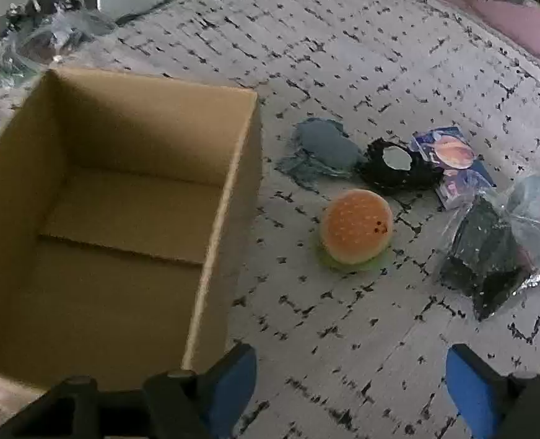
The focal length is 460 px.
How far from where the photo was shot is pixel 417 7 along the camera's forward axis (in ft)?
1.699

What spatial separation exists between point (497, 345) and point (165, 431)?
27.4cm

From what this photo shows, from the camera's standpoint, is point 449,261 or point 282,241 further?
point 282,241

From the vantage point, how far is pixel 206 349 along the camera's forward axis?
0.204 metres

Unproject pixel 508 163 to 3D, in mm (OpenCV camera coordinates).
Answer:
(223, -56, 394)

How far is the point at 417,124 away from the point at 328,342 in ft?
0.773

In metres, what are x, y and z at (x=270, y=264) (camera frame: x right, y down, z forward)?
(0.000, 0.031, 0.313)

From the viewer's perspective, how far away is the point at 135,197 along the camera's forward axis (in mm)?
326

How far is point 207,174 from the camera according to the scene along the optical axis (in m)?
0.330

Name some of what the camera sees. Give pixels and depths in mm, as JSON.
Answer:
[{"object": "patterned bedspread", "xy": [419, 46], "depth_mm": 477}, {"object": "black pouch", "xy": [397, 165], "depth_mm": 354}, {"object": "burger plush", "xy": [357, 230], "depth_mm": 300}]

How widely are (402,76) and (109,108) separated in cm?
29.3

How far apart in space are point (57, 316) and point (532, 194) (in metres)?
0.327

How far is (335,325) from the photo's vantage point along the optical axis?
285mm

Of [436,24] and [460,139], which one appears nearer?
[460,139]

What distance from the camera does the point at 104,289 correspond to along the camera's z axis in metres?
0.287

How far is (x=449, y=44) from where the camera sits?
0.484 meters

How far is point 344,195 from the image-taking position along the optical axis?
0.317 m

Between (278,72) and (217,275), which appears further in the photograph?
(278,72)
